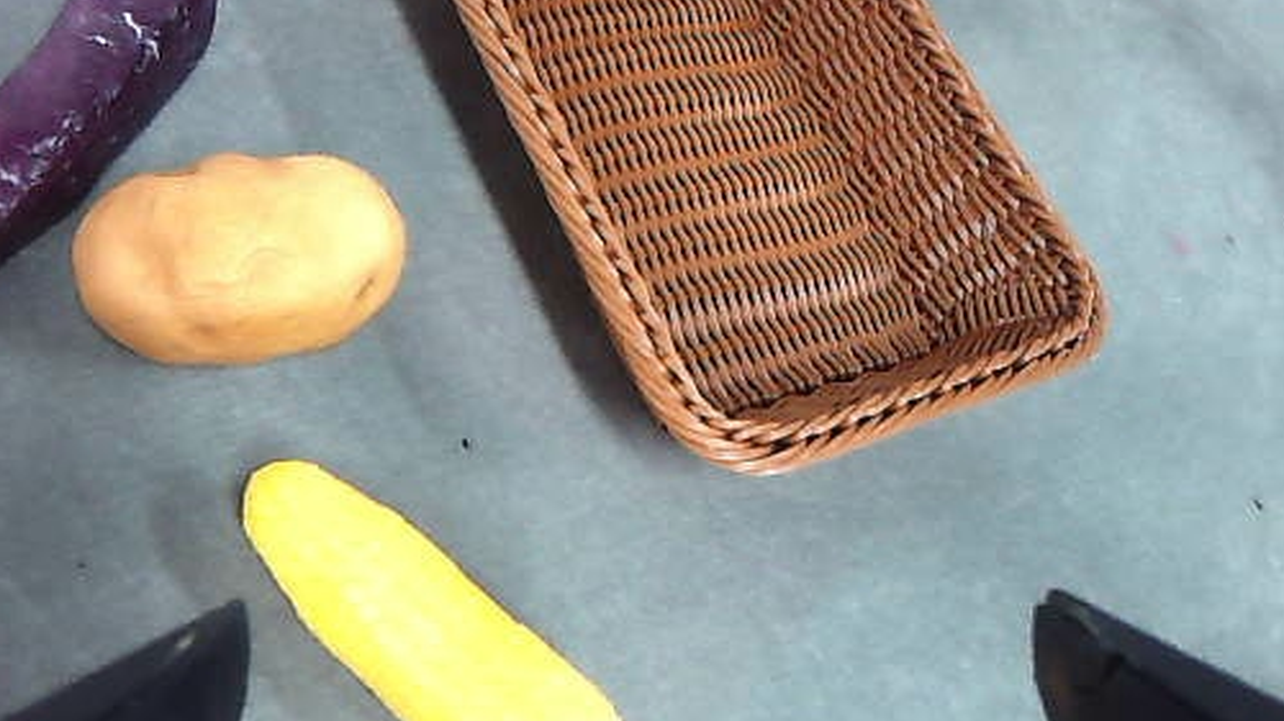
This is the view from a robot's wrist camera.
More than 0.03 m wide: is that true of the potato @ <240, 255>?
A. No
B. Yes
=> B. Yes
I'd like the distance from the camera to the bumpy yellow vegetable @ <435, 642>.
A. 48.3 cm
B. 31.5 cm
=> B. 31.5 cm
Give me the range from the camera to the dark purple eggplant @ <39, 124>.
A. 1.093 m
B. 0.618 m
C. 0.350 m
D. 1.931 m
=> C. 0.350 m
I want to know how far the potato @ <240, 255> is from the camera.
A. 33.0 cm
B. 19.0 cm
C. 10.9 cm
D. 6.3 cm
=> A. 33.0 cm
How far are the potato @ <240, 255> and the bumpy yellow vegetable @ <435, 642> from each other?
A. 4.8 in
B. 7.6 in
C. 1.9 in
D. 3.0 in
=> A. 4.8 in
